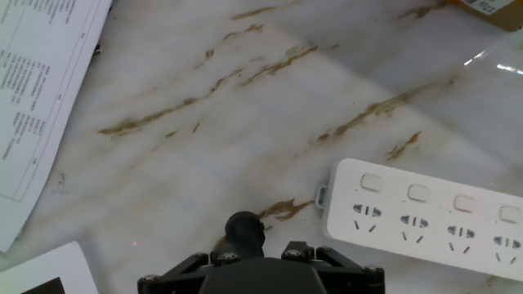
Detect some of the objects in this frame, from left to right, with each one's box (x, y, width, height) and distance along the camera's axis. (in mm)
- white device with black screen: [0, 242, 98, 52]; 322 mm
- white power strip: [323, 158, 200, 123]; 323 mm

